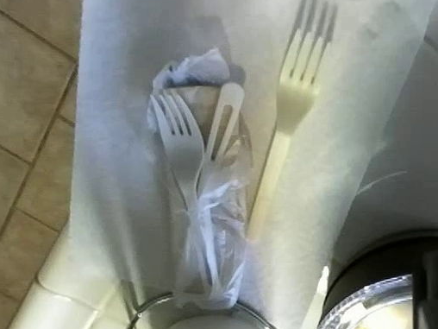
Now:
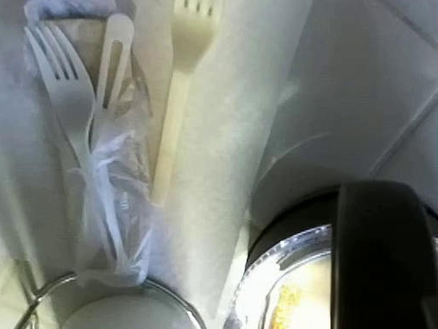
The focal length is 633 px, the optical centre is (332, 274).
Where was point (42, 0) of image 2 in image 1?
[168, 73]
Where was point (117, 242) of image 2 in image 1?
[213, 272]
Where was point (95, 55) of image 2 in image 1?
[208, 115]
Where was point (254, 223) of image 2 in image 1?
[337, 260]
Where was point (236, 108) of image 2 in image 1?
[329, 162]
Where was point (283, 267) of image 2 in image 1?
[367, 307]
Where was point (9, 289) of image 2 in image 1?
[114, 304]
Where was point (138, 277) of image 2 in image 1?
[229, 302]
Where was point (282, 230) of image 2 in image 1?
[363, 270]
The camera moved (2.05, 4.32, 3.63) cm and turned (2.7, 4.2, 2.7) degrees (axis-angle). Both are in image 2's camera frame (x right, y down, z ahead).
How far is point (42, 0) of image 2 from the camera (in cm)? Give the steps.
Match in image 1: (168, 73)
Lens distortion: small
Corrected for the turn = (168, 73) rotated by (-2.7, -4.2, -2.7) degrees = (111, 110)
Shift in y = 110 - 0 = 110 px
Pixels from centre = 110 - 274 = -164 px
Depth = (focal length * move down - pixels from centre * move ahead) / shift = (633 * 4.32 - (-164) * 3.63) / 110 = (2734.56 - (-595.32)) / 110 = 3329.88 / 110 = 30.3 cm
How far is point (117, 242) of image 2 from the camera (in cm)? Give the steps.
Match in image 1: (213, 272)
Lens distortion: small
Corrected for the turn = (213, 272) rotated by (-2.7, -4.2, -2.7) degrees = (165, 309)
Shift in y = 309 - 242 = 67 px
Pixels from centre = 309 - 274 = 35 px
Depth = (focal length * move down - pixels from centre * move ahead) / shift = (633 * 4.32 - 35 * 3.63) / 67 = (2734.56 - 127.05) / 67 = 2607.51 / 67 = 38.9 cm
